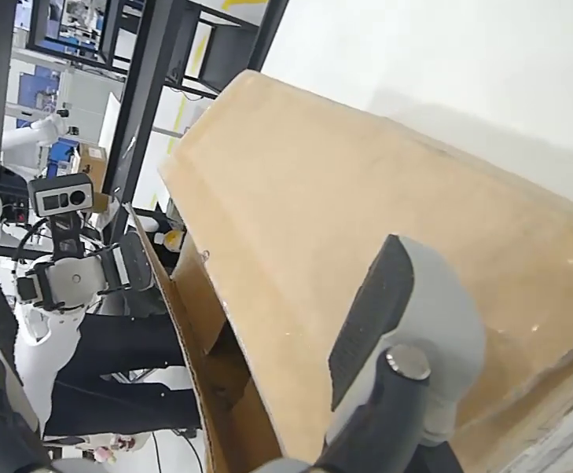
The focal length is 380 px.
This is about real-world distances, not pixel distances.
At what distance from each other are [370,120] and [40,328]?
504 mm

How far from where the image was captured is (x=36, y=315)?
464 mm

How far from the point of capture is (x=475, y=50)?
1.132 ft

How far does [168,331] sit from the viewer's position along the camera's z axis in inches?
40.96

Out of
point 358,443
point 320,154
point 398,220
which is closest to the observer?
point 358,443

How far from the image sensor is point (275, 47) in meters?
0.64

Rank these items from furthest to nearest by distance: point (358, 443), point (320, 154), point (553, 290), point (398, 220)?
point (320, 154) > point (398, 220) > point (553, 290) > point (358, 443)

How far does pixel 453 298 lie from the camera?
0.09 meters

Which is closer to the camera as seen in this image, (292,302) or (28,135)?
(292,302)

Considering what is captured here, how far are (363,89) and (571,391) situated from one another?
39.2 cm

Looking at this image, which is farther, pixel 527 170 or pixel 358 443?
pixel 527 170

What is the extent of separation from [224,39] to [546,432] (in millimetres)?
1747

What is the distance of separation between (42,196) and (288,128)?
0.27 metres

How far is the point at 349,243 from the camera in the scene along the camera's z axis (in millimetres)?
185

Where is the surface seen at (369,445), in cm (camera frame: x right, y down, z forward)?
(1.4, 3.6, 7.1)

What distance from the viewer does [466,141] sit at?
0.34m

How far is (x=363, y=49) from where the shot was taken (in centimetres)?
46.1

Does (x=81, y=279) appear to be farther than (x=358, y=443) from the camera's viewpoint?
Yes

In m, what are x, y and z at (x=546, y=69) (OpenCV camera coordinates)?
(0.185, -0.118, 0.297)

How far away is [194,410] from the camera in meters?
1.03

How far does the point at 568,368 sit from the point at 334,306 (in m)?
0.08

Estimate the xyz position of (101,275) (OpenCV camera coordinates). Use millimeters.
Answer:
(-191, 44, 367)

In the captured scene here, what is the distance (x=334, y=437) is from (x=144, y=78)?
0.86 metres
